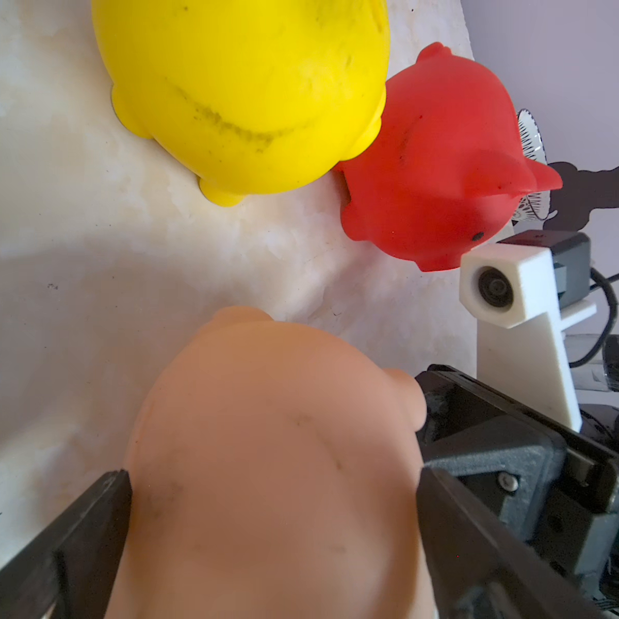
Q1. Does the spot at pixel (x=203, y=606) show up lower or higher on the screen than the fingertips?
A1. lower

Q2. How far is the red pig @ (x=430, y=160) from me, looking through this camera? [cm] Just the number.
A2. 18.7

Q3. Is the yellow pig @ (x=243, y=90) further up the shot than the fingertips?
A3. yes

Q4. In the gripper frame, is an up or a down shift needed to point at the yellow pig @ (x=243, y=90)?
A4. up

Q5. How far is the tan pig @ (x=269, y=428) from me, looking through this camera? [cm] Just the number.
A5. 9.1

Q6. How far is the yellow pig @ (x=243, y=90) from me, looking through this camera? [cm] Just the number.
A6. 10.8

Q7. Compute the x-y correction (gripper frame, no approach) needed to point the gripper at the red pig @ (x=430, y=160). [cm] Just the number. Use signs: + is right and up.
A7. +8.7, +6.5

